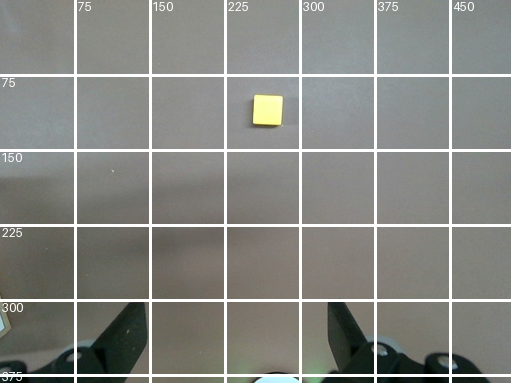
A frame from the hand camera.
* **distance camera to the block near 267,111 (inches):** 21.4
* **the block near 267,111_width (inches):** 2.1
